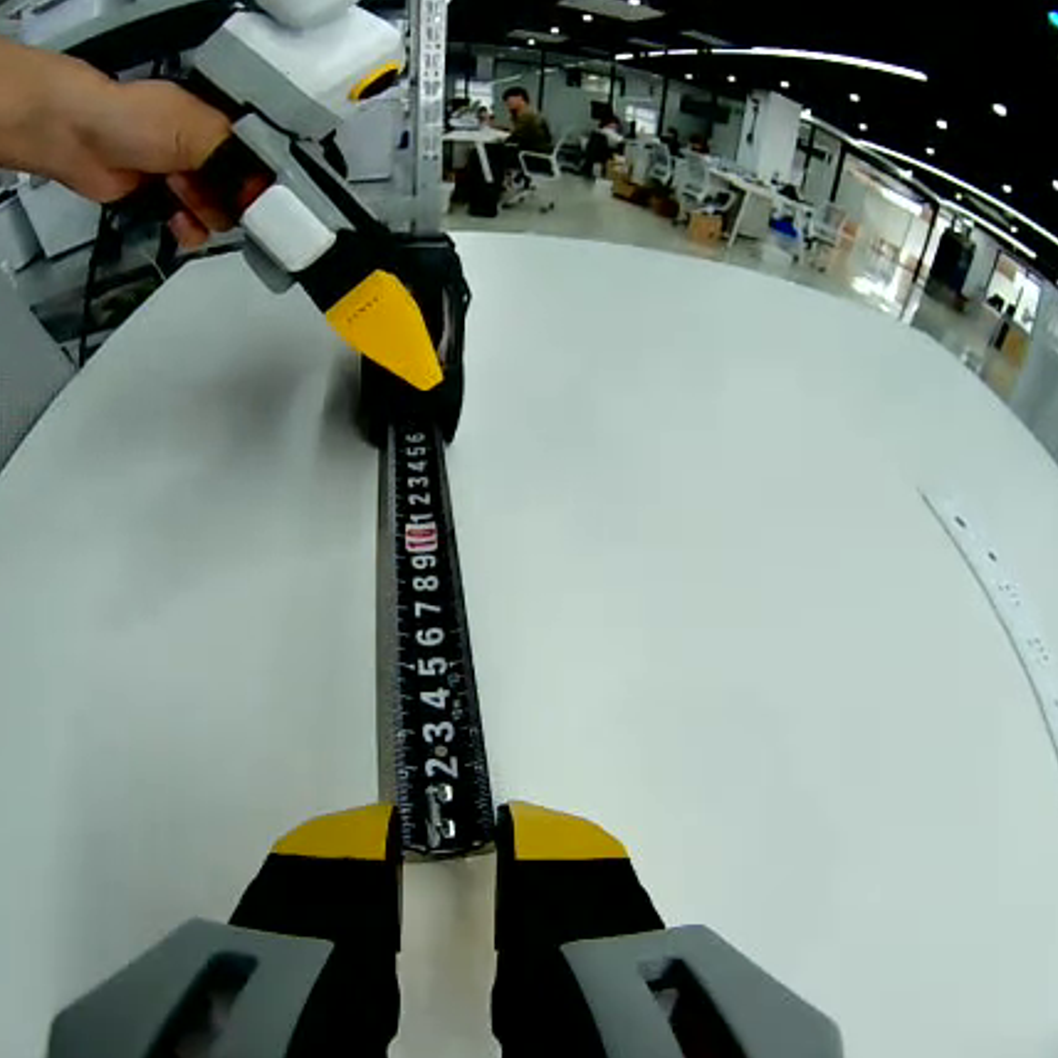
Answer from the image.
- For a two-finger grasp, how wide is the tape measure at pixel (436, 757) (centimetres)? Return JSON.
- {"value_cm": 2.5}
- Looking at this photo, what's the depth of the tape measure at pixel (436, 757) (centimetres)? Return JSON.
- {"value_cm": 11.6}
